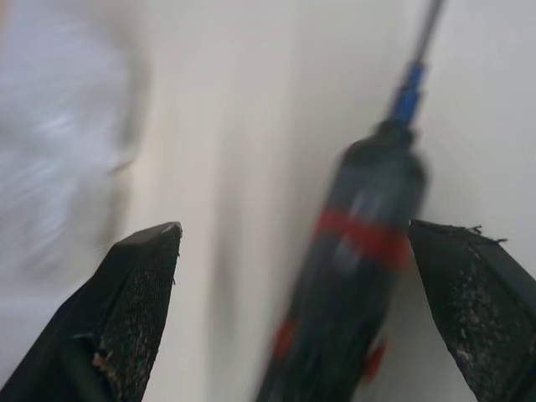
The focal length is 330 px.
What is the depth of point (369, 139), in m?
0.106
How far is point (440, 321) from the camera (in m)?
0.082
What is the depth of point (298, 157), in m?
0.148
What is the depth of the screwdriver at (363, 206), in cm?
9.8
